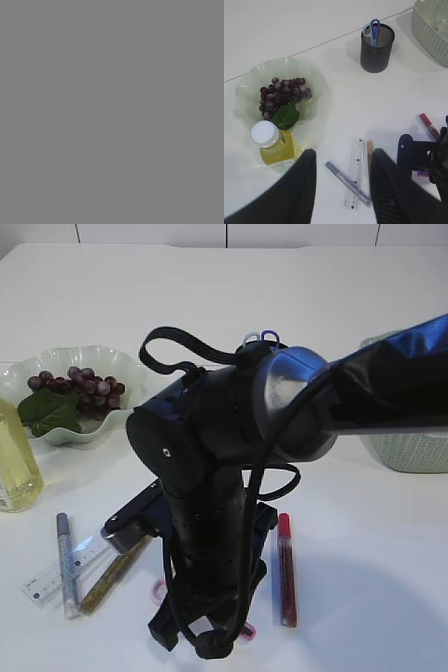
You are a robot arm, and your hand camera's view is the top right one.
The arm brings its fingertips to the silver glue pen seen at (347, 183) by translating the gripper 0.01 m right, 0.27 m down and 0.30 m forward.
The forward offset of the bottle seen at (273, 147) from the gripper's fingertips along the gripper's pointing direction is 0.22 m.
The axial distance from the jaws to the grape seen at (283, 93) is 0.41 m.
The lateral move that lines the hand up with the bottle seen at (273, 147) is 0.11 m left.
The side of the gripper that the grape seen at (283, 93) is on is the left.
